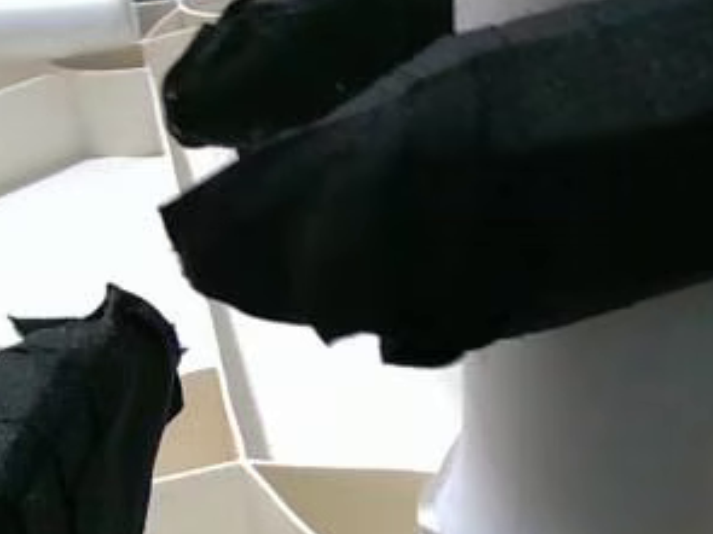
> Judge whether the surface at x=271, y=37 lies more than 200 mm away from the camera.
No.
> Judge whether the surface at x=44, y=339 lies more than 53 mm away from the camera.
Yes.
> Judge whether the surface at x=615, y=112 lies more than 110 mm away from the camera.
No.
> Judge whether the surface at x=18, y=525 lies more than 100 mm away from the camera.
No.
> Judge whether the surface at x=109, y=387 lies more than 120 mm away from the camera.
No.
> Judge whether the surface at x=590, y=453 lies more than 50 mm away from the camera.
Yes.
